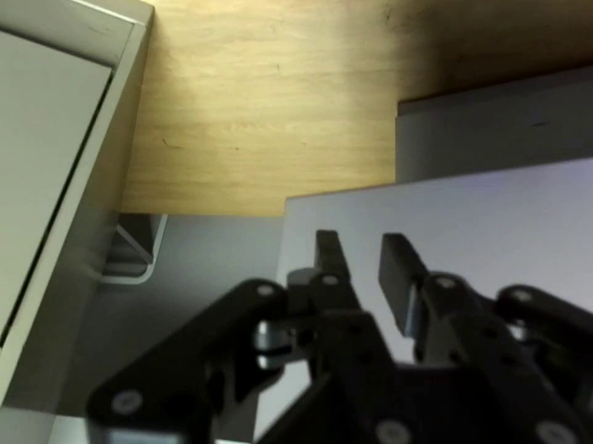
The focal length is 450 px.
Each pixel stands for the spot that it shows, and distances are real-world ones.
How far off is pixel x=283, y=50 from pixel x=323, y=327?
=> 54.1 centimetres.
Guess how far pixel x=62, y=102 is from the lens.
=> 43.5 centimetres.
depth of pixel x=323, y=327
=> 9.9 centimetres.
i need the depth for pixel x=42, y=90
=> 43.0 centimetres.
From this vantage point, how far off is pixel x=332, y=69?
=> 60.7 centimetres.
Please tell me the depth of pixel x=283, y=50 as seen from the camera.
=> 58.2 centimetres.
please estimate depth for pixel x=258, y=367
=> 12.1 centimetres.
